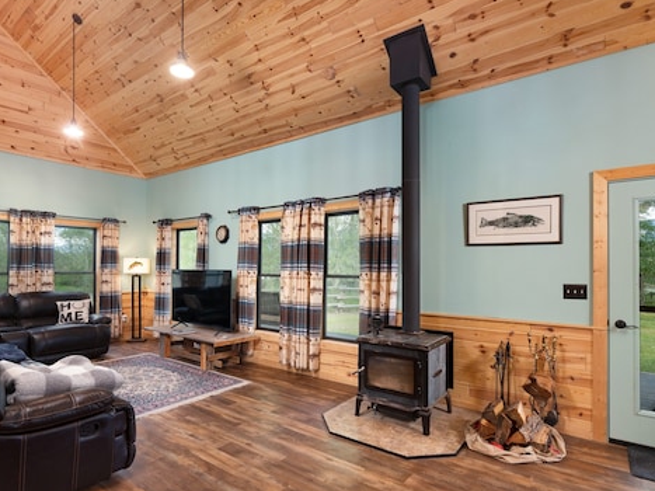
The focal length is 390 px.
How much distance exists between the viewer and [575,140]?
3309 millimetres

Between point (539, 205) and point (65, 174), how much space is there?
6.68 meters

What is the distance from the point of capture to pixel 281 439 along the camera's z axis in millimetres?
2939

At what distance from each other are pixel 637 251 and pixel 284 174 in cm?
375

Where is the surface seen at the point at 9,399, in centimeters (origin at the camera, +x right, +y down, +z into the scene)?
(-173, 83, 200)

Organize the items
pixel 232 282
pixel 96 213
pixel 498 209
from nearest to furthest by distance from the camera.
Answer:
pixel 498 209, pixel 232 282, pixel 96 213

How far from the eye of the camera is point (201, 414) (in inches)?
133

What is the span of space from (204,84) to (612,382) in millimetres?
4981

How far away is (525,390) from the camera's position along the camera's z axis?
3.17 m

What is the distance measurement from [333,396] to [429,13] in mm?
3555

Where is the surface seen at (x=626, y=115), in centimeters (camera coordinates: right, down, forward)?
(227, -98, 314)

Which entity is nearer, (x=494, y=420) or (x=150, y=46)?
(x=494, y=420)

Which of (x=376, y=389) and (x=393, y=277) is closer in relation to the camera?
(x=376, y=389)

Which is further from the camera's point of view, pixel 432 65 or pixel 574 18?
pixel 432 65

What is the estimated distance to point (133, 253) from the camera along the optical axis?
276 inches

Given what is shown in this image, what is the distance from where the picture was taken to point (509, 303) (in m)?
3.50

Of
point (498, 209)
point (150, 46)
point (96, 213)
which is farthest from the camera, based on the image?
point (96, 213)

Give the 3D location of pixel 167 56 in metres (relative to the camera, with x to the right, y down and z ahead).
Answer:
(-1.81, -2.11, 4.45)

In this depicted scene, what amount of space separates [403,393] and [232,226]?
12.1ft

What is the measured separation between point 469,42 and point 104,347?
18.8ft

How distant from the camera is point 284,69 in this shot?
4168 mm

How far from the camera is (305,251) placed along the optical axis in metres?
4.76

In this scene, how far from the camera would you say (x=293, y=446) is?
2.83 m
